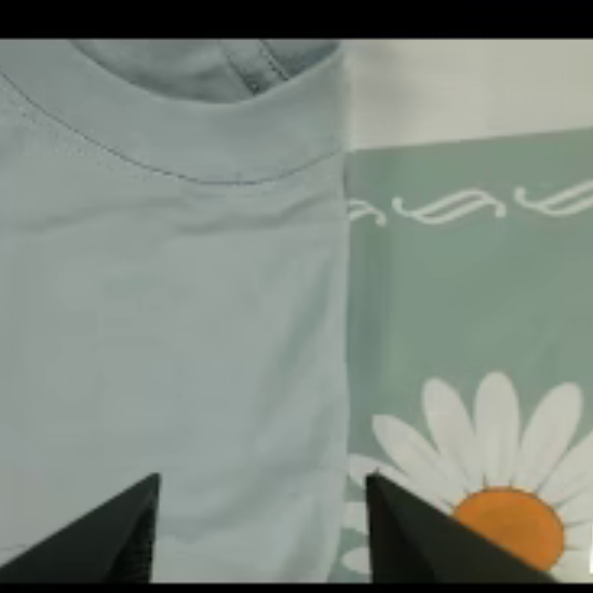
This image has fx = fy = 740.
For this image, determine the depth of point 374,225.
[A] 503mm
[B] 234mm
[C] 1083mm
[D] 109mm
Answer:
[B]
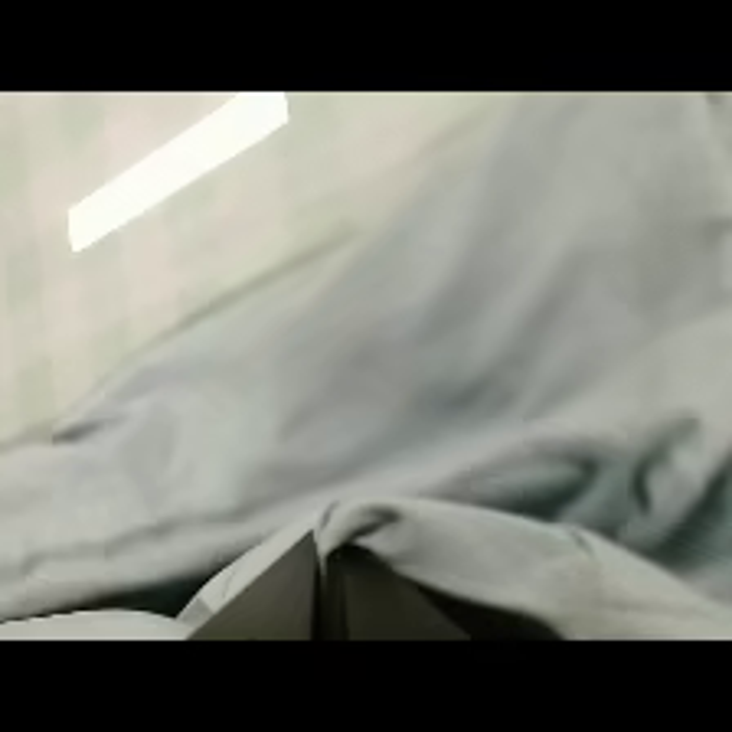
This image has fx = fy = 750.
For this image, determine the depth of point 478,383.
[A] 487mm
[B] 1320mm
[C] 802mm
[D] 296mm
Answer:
[D]
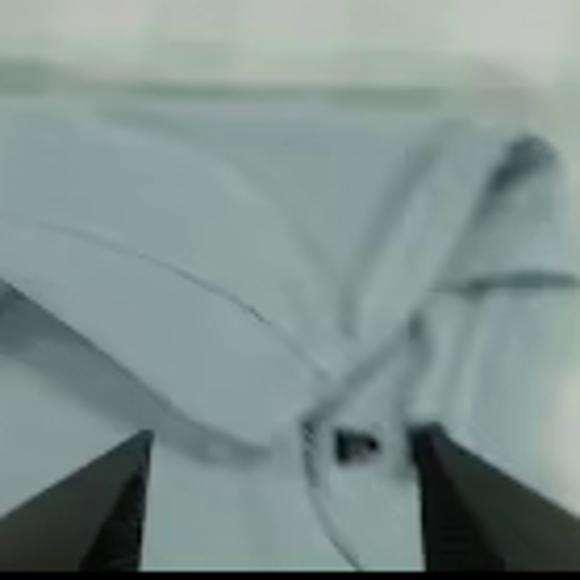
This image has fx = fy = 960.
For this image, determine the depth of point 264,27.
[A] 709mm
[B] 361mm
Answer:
[B]
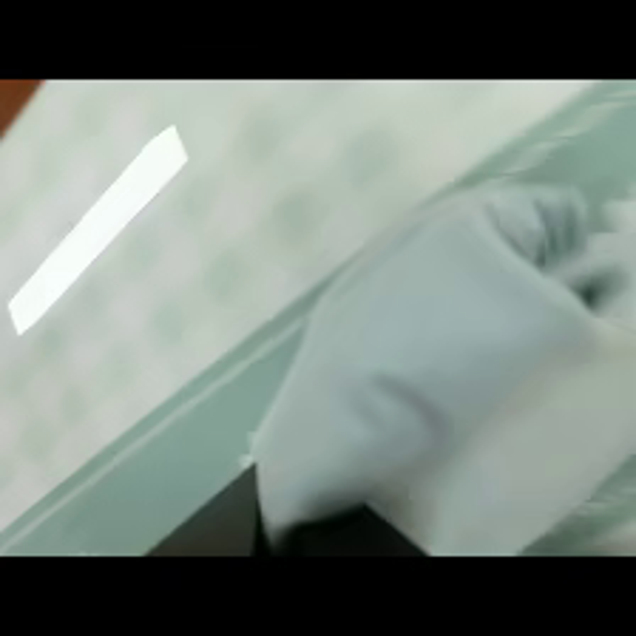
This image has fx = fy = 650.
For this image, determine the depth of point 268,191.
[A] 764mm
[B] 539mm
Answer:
[B]
